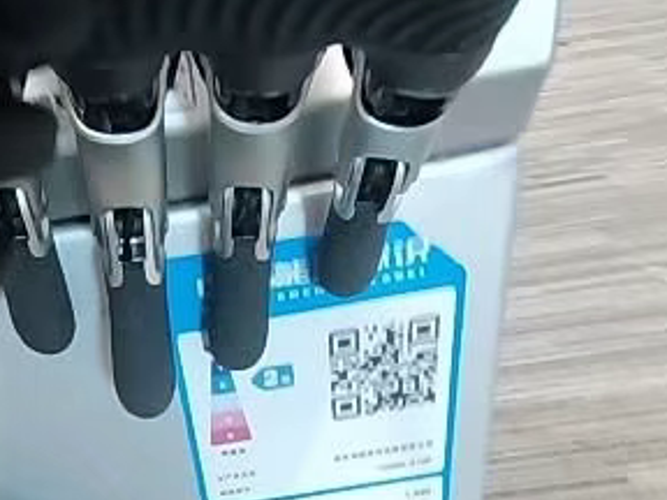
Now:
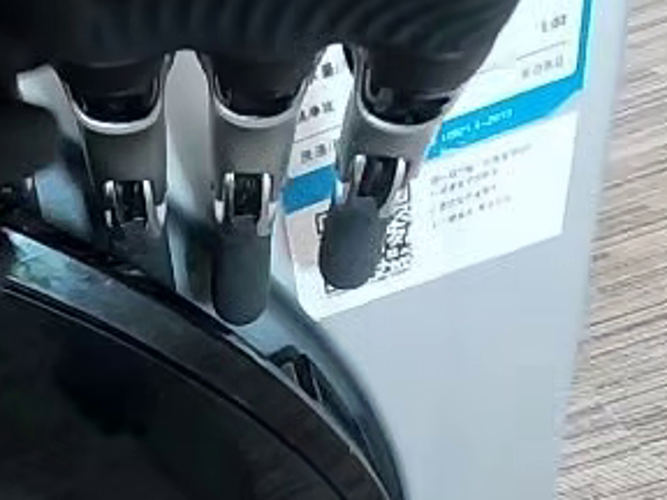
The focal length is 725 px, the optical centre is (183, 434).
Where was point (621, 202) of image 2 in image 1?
[648, 431]
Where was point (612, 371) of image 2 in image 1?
out of view
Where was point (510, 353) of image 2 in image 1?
out of view
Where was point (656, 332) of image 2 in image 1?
out of view
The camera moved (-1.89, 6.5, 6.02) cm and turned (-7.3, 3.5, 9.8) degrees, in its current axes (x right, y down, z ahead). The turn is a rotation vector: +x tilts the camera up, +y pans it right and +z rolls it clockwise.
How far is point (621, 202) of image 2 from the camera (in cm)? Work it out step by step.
Same point in image 1: (648, 431)
Lens distortion: small
Without the rotation = (648, 431) rotated by (7.3, -3.5, -9.8) degrees = (580, 266)
Disparity in y = 266 - 202 = 64 px
Pixels from centre = 266 - 434 = -168 px
Depth = (focal length * move down - pixels from centre * move ahead) / disparity = (725 * 6.5 - (-168) * 6.02) / 64 = (4712.5 - (-1011.36)) / 64 = 5723.86 / 64 = 89.4 cm
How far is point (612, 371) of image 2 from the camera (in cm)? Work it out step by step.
Same point in image 1: out of view, so can't triangulate
Depth ≈ 73.3 cm
